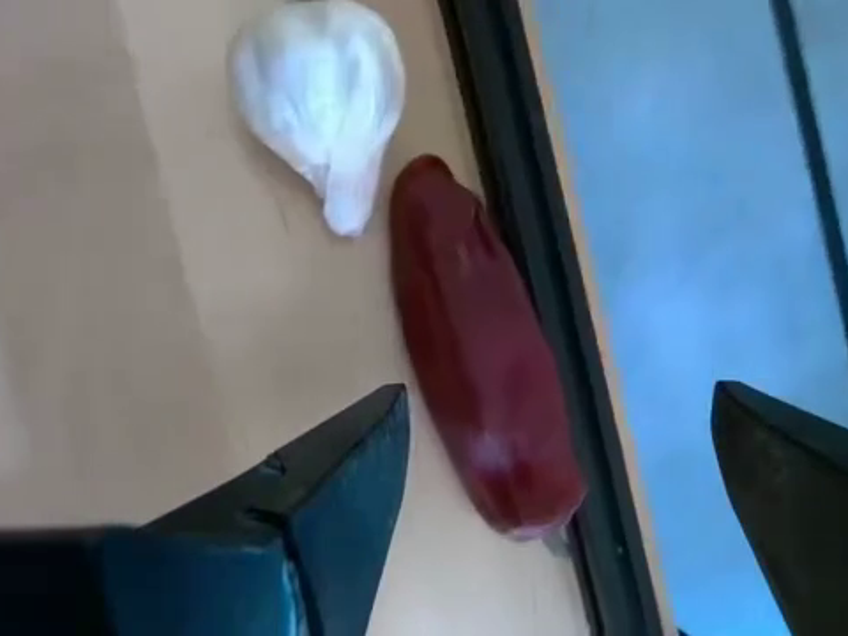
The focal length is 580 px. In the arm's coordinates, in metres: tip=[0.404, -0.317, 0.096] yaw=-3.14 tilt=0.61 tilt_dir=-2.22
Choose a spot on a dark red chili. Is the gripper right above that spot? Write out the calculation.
Dark red chili: at (484, 398)
Going straight down, the gripper lands at: (431, 404)
Offset right in the image ≈ 0.013 m
Offset up in the image ≈ 0.002 m
Image right, in the arm's axes = (cos(yaw), sin(yaw)) = (cos(-3.14), sin(-3.14)) = (-1.000, -0.002)
Image up, in the arm's axes = (-sin(yaw), cos(yaw)) = (0.002, -1.000)
Move = offset right · image right + offset up · image up = 0.013 · (-1.000, -0.002) + 0.002 · (0.002, -1.000) = (-0.013, -0.002) m
New position = tip + move = (0.404, -0.317) + (-0.013, -0.002) = (0.391, -0.319) m
Distance to move = √((-0.013)² + (-0.002)²) = 0.013 m
Lined up (within 0.02 m)? 0.013 < 0.02, so yes
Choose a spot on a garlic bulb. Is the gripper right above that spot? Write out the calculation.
Garlic bulb: at (325, 98)
Going straight down, the gripper lands at: (431, 404)
Offset right in the image ≈ -0.038 m
Offset up in the image ≈ 0.082 m
Image right, in the arm's axes = (cos(yaw), sin(yaw)) = (cos(-3.14), sin(-3.14)) = (-1.000, -0.002)
Image up, in the arm's axes = (-sin(yaw), cos(yaw)) = (0.002, -1.000)
Move = offset right · image right + offset up · image up = -0.038 · (-1.000, -0.002) + 0.082 · (0.002, -1.000) = (0.038, -0.082) m
New position = tip + move = (0.404, -0.317) + (0.038, -0.082) = (0.442, -0.399) m
Distance to move = √(0.038² + (-0.082)²) = 0.090 m
Lined up (within 0.02 m)? 0.090 ≥ 0.02, so no
